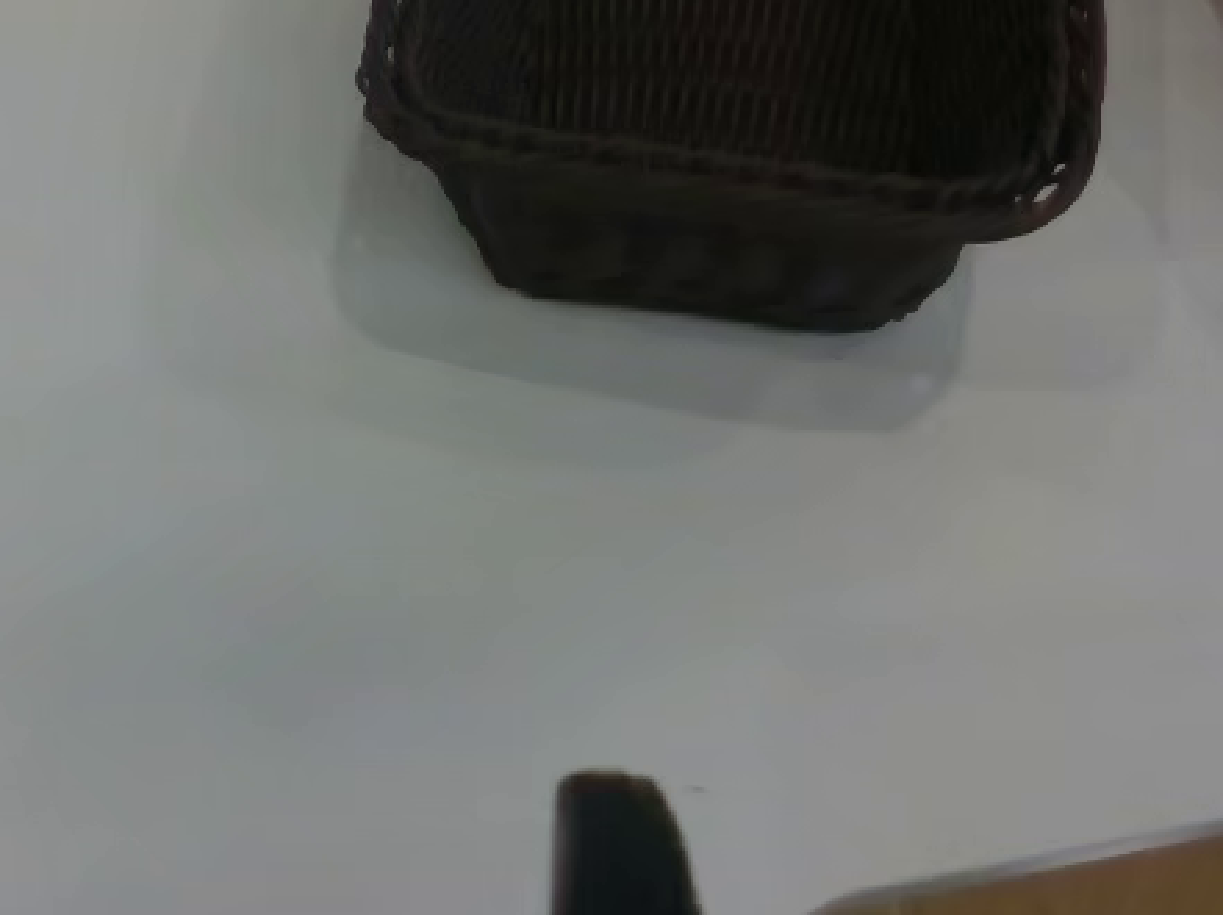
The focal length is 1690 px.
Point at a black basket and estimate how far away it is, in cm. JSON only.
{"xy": [716, 67], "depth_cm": 58.4}
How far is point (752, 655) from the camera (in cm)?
49.7
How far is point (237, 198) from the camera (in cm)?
57.8
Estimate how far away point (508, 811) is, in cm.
47.6
